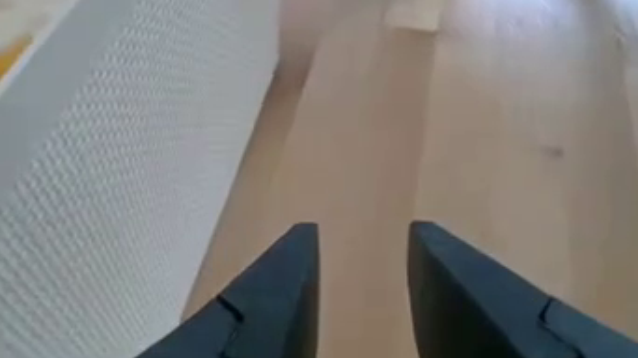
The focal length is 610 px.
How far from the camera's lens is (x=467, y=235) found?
1.201 feet

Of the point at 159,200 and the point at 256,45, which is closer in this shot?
the point at 159,200

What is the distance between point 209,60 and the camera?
29.9cm

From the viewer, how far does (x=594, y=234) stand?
1.193 feet

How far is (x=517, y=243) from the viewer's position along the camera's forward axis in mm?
361

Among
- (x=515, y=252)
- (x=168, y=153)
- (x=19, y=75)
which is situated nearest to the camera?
(x=19, y=75)

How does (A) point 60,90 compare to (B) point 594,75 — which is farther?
(B) point 594,75

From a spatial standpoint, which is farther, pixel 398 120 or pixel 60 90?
pixel 398 120

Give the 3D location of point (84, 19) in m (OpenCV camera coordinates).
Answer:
(-0.069, -0.047, 0.172)

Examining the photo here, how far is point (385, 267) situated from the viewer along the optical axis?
0.353 meters

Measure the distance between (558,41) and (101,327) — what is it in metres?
0.404

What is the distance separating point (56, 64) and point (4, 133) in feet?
0.086

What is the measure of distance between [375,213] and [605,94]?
0.202 metres

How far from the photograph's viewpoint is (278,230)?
1.219 feet

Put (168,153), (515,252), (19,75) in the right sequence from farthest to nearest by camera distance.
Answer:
(515,252) → (168,153) → (19,75)

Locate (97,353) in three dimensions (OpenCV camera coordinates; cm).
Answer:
(-8.6, 6.8, 23.5)

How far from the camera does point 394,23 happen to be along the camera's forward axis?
19.78 inches

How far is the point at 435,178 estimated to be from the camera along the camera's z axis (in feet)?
1.298

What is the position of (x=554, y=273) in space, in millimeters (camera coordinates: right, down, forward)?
(133, 53, 347)

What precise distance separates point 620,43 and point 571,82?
0.222 ft

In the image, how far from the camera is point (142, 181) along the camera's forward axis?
24.5cm

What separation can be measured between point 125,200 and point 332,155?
0.200 metres

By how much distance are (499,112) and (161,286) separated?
26.7 cm
